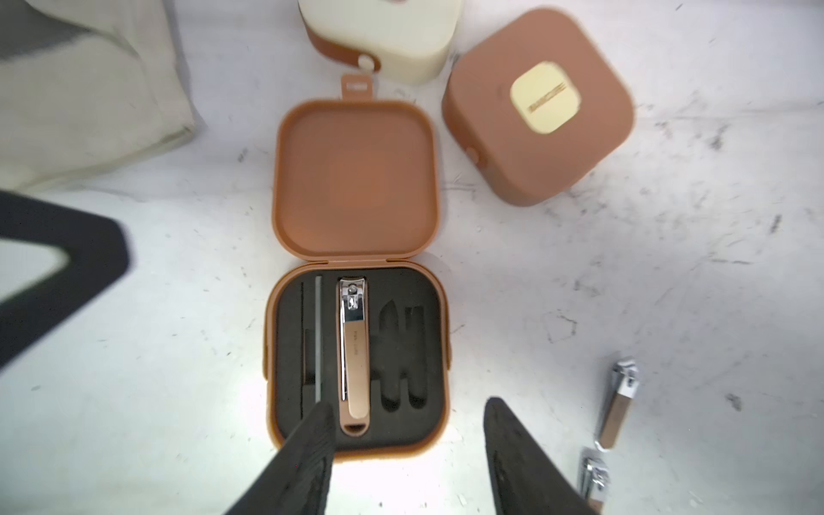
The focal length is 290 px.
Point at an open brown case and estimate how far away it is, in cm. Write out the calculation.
Position in the image: (356, 177)
Opposite edges: (356, 75), (356, 455)
Apparent span = 455 - 75 = 380 px
Real span ~ 23.3 cm
Depth = focal length * real span / apparent span = 290 * 23.3 / 380 = 17.8 cm
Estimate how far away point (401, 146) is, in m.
0.20
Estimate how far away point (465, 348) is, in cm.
19.5
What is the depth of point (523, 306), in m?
0.20
